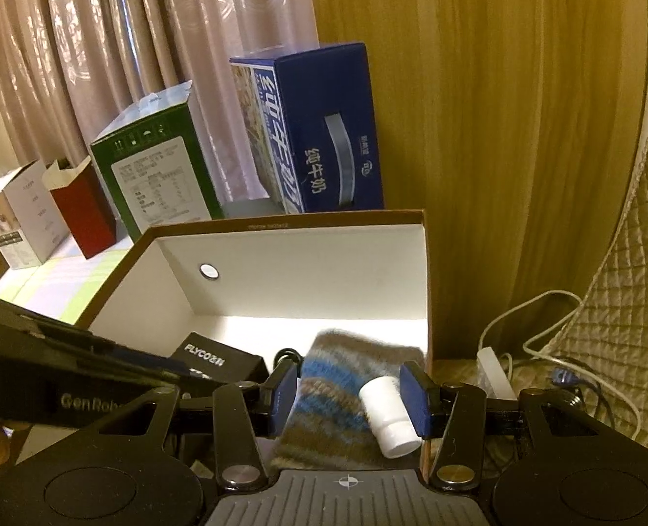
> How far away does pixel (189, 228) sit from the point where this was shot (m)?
0.303
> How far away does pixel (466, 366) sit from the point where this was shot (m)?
0.626
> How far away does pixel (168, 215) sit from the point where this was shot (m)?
0.423
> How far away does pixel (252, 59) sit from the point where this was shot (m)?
0.353
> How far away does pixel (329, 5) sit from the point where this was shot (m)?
0.380
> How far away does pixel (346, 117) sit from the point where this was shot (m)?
0.328
